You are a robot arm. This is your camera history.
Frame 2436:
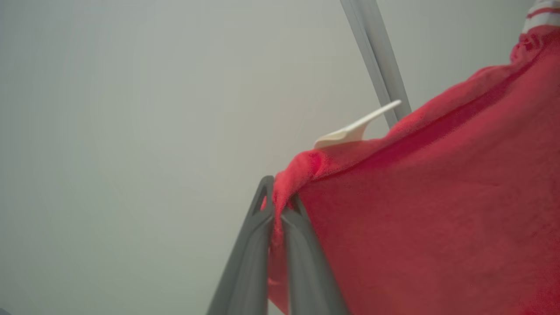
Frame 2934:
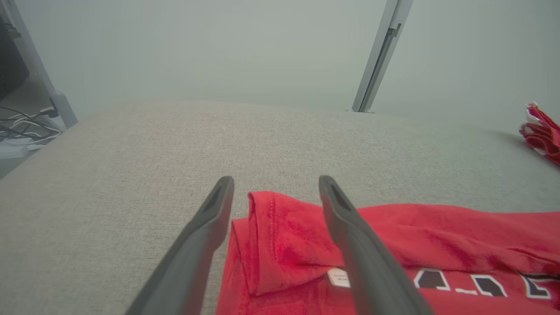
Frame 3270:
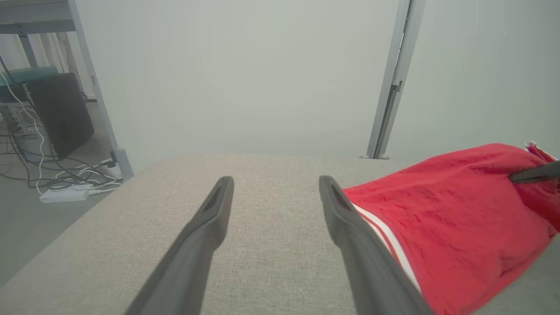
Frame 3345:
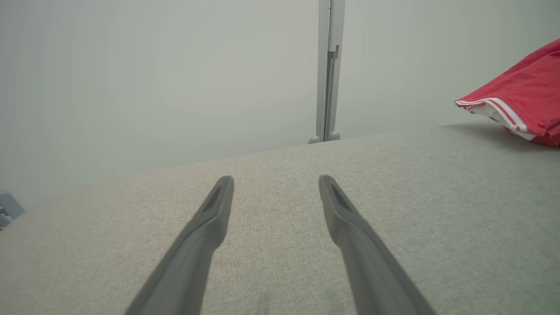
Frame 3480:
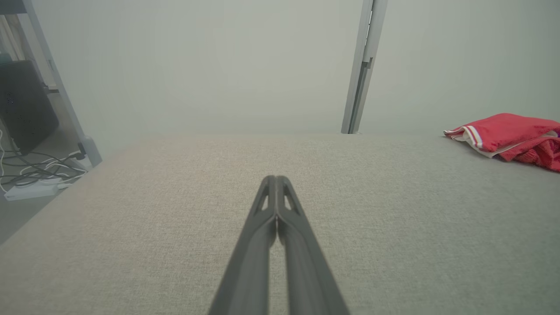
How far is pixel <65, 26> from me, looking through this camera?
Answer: 585mm
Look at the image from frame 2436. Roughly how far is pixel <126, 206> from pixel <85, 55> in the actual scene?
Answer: 266mm
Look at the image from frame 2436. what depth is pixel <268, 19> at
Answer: 372mm
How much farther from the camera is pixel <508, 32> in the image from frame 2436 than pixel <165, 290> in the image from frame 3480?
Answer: 338mm
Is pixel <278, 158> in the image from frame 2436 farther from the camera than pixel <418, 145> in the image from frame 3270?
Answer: no
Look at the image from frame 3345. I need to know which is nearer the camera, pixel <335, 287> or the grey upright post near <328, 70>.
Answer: pixel <335, 287>
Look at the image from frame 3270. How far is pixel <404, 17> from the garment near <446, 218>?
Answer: 621mm
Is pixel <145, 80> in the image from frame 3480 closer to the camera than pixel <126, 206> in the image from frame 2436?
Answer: no
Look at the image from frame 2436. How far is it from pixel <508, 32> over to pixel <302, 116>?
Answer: 603mm
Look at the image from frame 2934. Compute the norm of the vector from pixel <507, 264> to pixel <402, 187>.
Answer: 103mm
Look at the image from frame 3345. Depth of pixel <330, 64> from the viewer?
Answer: 621mm
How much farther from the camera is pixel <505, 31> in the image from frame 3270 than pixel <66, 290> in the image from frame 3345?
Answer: 423mm
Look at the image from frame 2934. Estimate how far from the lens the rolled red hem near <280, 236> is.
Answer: 128mm
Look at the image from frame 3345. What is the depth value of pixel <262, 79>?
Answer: 588mm
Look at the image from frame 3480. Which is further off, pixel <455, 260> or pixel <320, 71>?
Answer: pixel <320, 71>
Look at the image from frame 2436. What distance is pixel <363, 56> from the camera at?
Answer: 446mm
